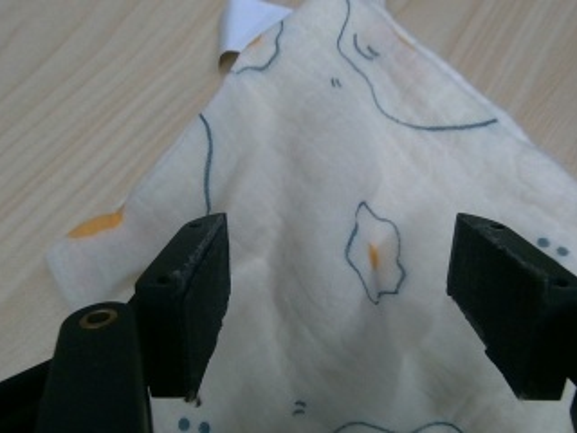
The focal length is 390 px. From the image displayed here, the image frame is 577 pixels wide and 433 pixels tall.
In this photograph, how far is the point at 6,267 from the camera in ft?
0.44

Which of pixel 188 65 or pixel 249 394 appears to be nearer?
pixel 249 394

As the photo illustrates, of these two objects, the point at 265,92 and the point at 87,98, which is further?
the point at 87,98

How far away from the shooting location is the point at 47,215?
0.14 m

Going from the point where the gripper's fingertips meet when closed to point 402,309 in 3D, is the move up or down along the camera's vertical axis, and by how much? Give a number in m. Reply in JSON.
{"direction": "down", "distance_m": 0.023}

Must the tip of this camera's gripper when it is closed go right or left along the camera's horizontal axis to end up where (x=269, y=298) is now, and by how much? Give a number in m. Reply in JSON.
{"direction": "left", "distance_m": 0.021}

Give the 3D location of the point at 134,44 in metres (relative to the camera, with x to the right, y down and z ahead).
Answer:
(-0.064, -0.072, 0.164)

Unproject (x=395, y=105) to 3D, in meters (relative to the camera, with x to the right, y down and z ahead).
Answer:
(0.037, -0.038, 0.132)

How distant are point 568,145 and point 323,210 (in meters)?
0.10

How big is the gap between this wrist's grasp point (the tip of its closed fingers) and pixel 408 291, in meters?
0.03

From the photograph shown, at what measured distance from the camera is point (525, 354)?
2.70 inches

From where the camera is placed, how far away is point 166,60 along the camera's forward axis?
16.1 centimetres

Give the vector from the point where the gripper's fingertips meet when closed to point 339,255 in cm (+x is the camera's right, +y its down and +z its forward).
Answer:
(0.1, 0.6, 0.9)

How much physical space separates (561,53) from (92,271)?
19.7cm

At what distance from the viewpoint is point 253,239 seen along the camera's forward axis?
13.0cm

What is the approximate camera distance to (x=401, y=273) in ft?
0.41

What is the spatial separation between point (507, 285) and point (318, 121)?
7.8cm

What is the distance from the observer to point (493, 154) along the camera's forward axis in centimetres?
12.0

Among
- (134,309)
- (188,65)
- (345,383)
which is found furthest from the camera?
(188,65)

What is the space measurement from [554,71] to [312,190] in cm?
11.4

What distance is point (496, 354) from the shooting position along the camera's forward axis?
0.253 feet

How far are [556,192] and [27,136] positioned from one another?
186 millimetres

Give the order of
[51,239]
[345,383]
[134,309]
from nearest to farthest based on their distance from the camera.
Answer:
[134,309], [345,383], [51,239]

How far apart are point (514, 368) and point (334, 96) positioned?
9.5 cm

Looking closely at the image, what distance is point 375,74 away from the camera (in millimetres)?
133

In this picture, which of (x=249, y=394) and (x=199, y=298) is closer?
(x=199, y=298)

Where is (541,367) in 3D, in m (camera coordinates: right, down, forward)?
(0.045, 0.027, 0.068)
